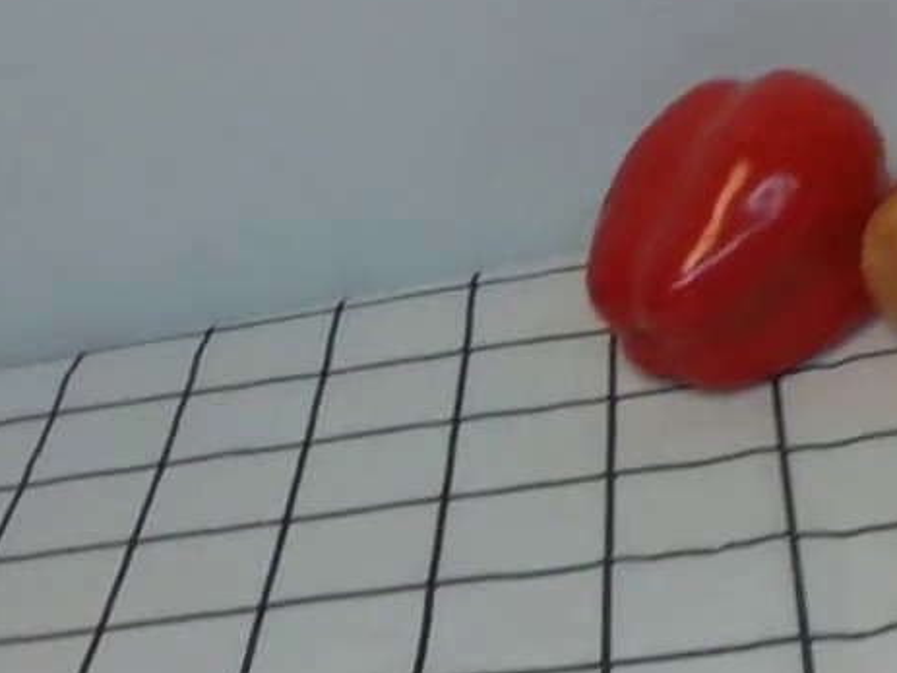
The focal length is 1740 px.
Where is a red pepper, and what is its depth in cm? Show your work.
Position in the image: (727, 286)
Endpoints: (717, 389), (757, 77)
Size in the image = sqrt((757 - 717)^2 + (389 - 77)^2) = 315 px
Actual size ≈ 8.7 cm
Depth = focal length * actual size / size in the image = 1740 * 8.7 / 315 = 48.1 cm
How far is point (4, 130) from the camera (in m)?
0.571
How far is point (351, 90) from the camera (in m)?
0.563
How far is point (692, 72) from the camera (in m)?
0.556
